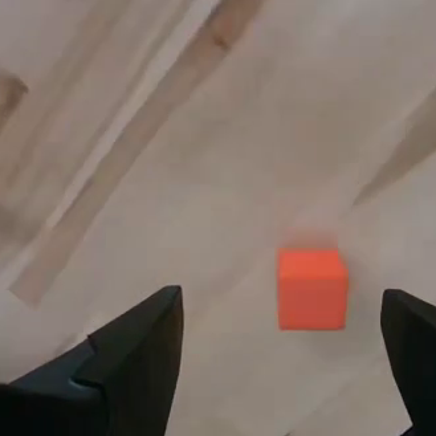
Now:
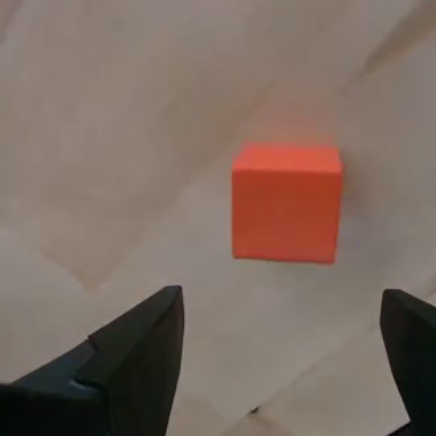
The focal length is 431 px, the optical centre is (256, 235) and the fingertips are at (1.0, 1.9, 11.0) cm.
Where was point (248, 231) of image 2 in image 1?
[289, 312]
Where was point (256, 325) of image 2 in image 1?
[286, 373]
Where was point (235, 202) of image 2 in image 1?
[279, 295]
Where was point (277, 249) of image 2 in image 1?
[311, 325]
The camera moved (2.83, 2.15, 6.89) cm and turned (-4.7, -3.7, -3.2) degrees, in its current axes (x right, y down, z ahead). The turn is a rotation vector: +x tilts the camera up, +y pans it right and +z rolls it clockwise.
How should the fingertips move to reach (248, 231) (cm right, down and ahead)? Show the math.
Same point in image 1: (289, 312)
Lens distortion: small
Without the rotation = (289, 312) rotated by (4.7, 3.7, 3.2) degrees = (313, 279)
Shift in x = 313 - 248 = 65 px
Pixels from centre = 313 - 256 = 57 px
Depth = (focal length * move right - pixels from centre * move ahead) / shift = (431 * 2.83 - 57 * 6.89) / 65 = (1219.73 - 392.73) / 65 = 827 / 65 = 12.7 cm
Right of the camera = (x - centre x) * depth / focal length = (248 - 256) * 12.7 / 431 = -0.2 cm
Down from the camera = (y - centre y) * depth / focal length = (231 - 235) * 12.7 / 431 = -0.1 cm
Offset = (right, down, depth) - fingertips = (-0.2, -0.1, 12.7) - (1.0, 1.9, 11.0) = (-1.2, -2.0, 1.7) cm
If I closed now, would that point be between the fingertips? no
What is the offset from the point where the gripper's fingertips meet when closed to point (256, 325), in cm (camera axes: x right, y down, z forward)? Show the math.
Same point in image 1: (286, 373)
Lens distortion: small
Without the rotation = (286, 373) rotated by (4.7, 3.7, 3.2) degrees = (306, 338)
Shift in x = 306 - 256 = 50 px
Pixels from centre = 306 - 256 = 50 px
Depth = (focal length * move right - pixels from centre * move ahead) / shift = (431 * 2.83 - 50 * 6.89) / 50 = (1219.73 - 344.5) / 50 = 875.23 / 50 = 17.5 cm
Right of the camera = (x - centre x) * depth / focal length = (256 - 256) * 17.5 / 431 = 0.0 cm
Down from the camera = (y - centre y) * depth / focal length = (325 - 235) * 17.5 / 431 = 3.7 cm
Offset = (right, down, depth) - fingertips = (0.0, 3.7, 17.5) - (1.0, 1.9, 11.0) = (-1.0, 1.8, 6.5) cm
If I closed now, would that point be between the fingertips? no
